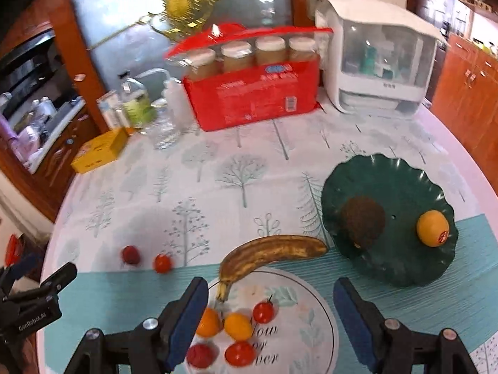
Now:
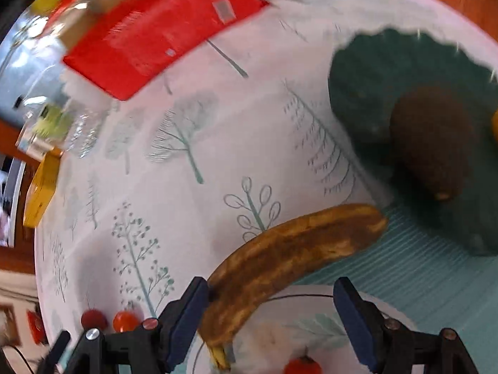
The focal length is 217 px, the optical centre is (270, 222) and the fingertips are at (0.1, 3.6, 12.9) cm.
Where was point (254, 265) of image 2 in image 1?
[263, 245]
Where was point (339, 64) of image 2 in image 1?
[335, 172]
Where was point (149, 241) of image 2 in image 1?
[201, 224]
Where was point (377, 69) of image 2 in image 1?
[356, 178]
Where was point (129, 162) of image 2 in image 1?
[201, 175]
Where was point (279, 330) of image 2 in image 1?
[259, 288]
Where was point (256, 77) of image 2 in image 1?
[292, 162]
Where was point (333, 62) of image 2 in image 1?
[334, 169]
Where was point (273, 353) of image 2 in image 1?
[251, 299]
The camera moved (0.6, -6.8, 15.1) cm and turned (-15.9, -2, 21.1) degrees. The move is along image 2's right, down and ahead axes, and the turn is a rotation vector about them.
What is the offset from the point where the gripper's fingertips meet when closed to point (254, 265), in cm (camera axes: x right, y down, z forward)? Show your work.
Match in image 1: (263, 245)
Lens distortion: small
With the camera's turn undone = (263, 245) rotated by (15.9, 2, -21.1) degrees = (268, 185)
Shift in y = 185 - 265 = -80 px
Pixels from centre = 185 - 222 = -37 px
Depth = (focal length * move down - pixels from centre * move ahead) / shift = (217 * (-6.8) - (-37) * 15.1) / (-80) = (-1475.6 - (-558.7)) / (-80) = -916.9 / (-80) = 11.5 cm
Right of the camera = (x - centre x) * depth / focal length = (254 - 270) * 11.5 / 217 = -0.8 cm
Down from the camera = (y - centre y) * depth / focal length = (265 - 222) * 11.5 / 217 = 2.3 cm
Offset = (right, down, depth) - fingertips = (-0.8, 2.3, 11.5) - (0.1, 3.6, 12.9) = (-0.9, -1.3, -1.4) cm
Would the fingertips close on that exact spot? maybe
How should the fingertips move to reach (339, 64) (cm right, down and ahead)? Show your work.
Match in image 1: (335, 172)
Lens distortion: too large to triangulate
Estimated depth ~ 13.9 cm
Right of the camera ~ 5.8 cm
Down from the camera ~ -13.2 cm
Offset = (right, down, depth) - fingertips = (5.8, -13.2, 13.9) - (0.1, 3.6, 12.9) = (5.7, -16.8, 1.0) cm
Would the fingertips close on that exact spot? no
